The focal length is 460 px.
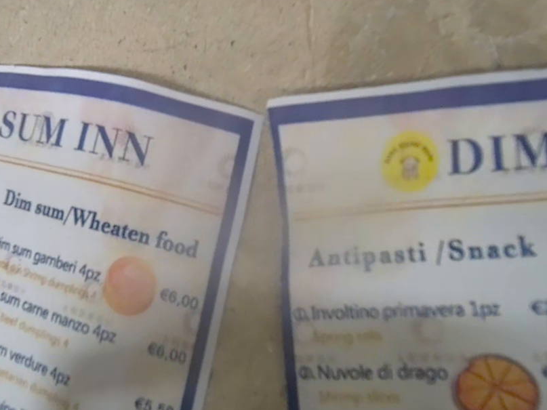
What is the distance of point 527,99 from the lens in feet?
0.408

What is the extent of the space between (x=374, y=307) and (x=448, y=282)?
0.017m

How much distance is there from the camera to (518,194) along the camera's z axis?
12.1 cm

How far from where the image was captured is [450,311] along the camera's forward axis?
0.382 feet

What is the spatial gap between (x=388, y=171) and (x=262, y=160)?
1.17 inches

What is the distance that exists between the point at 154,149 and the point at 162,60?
2.6cm

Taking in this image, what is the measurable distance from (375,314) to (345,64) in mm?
60

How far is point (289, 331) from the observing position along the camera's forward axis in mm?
115

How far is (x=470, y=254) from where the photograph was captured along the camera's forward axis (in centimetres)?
11.8

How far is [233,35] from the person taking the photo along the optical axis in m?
0.130

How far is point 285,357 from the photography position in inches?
4.48

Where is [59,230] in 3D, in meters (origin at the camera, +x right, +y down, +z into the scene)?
(-0.059, 0.007, 0.117)

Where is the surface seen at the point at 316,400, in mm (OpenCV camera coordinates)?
(8, 42, 113)

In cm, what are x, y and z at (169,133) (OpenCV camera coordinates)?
(-2.9, -1.8, 12.1)

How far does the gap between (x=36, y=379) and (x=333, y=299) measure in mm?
78

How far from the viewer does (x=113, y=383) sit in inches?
4.33

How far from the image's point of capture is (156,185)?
120 millimetres

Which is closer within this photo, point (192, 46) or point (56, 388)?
point (56, 388)

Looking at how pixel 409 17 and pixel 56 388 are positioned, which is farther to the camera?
pixel 409 17

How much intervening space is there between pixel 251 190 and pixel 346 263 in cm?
2.8
